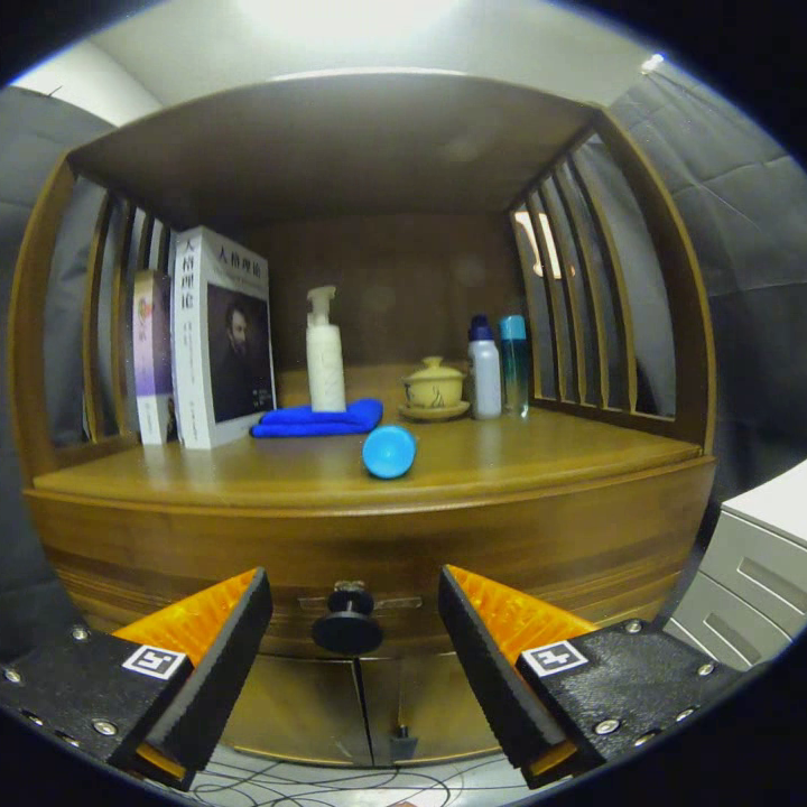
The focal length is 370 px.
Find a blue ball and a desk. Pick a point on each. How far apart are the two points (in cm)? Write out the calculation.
Blue ball: pixel (389, 451), depth ≈ 21.6 cm
Desk: pixel (521, 454), depth ≈ 25.0 cm
Offset in the image plane ≈ 10.3 cm
Depth offset = 25.0 - 21.6 = 3.4 cm
Total distance = sqrt(offset in the image plane^2 + depth offset^2) = sqrt(10.3^2 + 3.4^2) = 10.8 cm
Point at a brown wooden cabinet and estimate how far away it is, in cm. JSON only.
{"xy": [365, 527], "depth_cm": 19.1}
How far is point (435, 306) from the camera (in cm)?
52.8
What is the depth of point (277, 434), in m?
0.395
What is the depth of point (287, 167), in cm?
34.7
